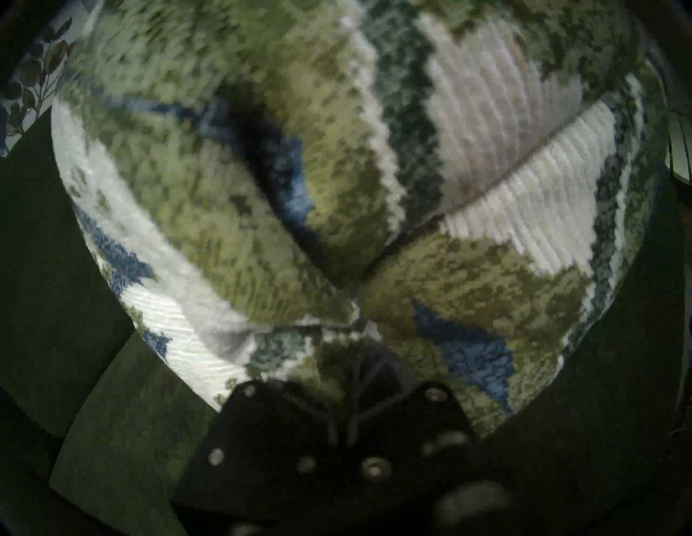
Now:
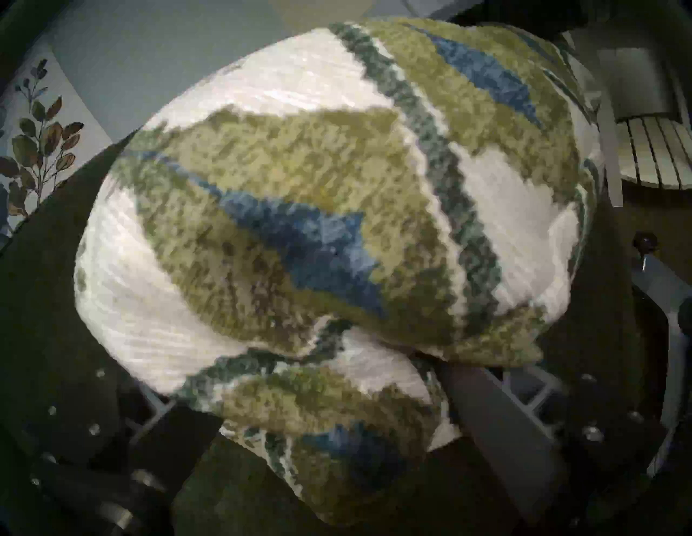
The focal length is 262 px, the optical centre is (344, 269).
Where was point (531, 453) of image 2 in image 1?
on the gripper
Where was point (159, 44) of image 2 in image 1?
out of view
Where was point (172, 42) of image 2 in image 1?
out of view
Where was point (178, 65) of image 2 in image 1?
out of view
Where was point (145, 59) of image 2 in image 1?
out of view
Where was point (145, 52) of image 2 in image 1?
out of view
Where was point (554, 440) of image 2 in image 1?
on the gripper
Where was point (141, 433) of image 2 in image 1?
on the gripper
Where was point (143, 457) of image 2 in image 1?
on the gripper
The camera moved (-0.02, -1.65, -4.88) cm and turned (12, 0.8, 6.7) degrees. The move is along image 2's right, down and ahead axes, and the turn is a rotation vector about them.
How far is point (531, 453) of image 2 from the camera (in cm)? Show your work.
Match in image 1: it moves with the camera, so can't triangulate
Estimated depth ≈ 5.1 cm
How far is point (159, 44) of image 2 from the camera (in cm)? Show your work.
Match in image 1: out of view, so can't triangulate
Estimated depth ≈ 79.6 cm
